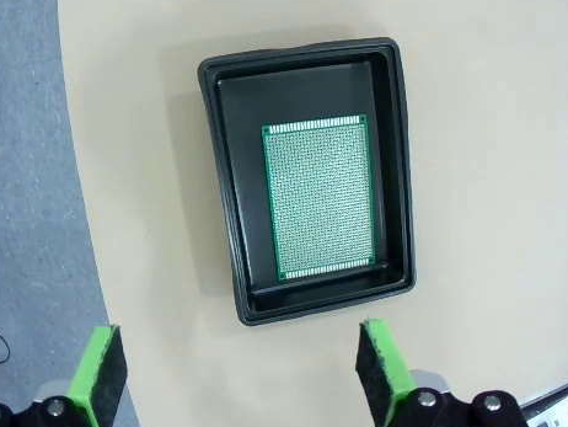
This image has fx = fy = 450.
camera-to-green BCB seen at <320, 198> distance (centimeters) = 33.1
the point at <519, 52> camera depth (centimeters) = 33.3
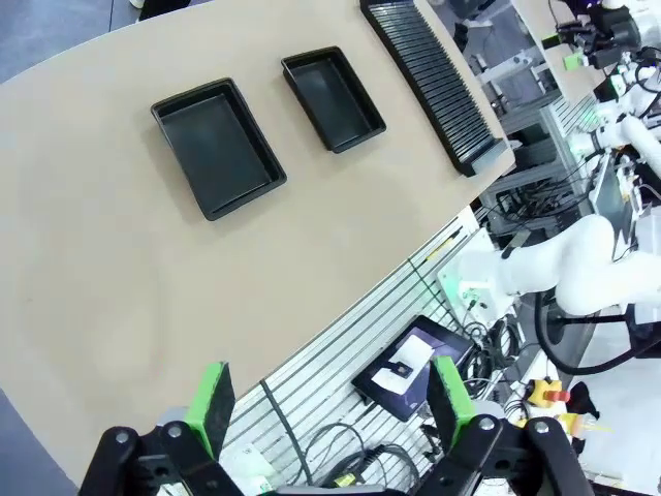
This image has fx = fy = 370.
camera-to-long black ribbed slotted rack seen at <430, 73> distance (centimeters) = 75.9
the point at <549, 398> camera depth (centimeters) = 99.0
